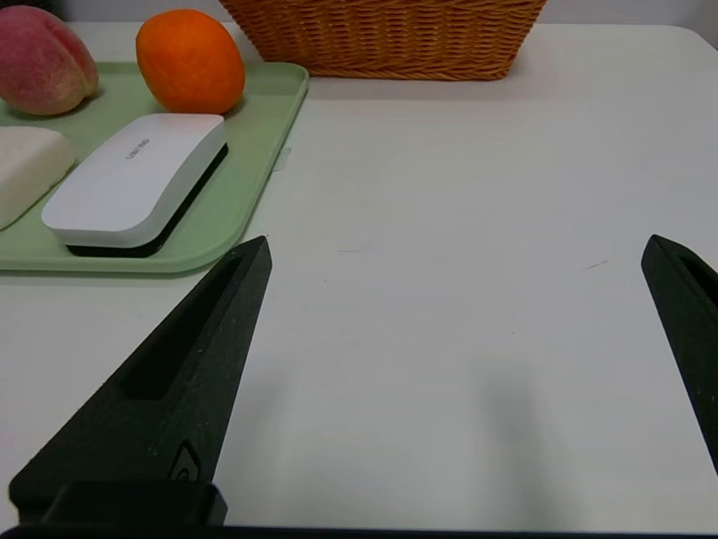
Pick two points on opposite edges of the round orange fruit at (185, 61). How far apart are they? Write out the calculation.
True size ≈ 6.9 cm
Opposite edges: (137, 61), (241, 61)
Size in pixels = 241 − 137 = 104 px
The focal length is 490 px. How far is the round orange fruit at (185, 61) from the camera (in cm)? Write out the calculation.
Distance = focal length × true size / size in pixels = 490 × 6.9 / 104 = 32.5 cm
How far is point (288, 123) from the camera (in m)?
0.36
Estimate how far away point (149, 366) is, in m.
0.08
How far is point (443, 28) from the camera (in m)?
0.40
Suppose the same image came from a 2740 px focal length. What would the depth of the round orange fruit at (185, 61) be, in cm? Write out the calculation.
Distance = focal length × true size / size in pixels = 2740 × 6.9 / 104 = 181.8 cm
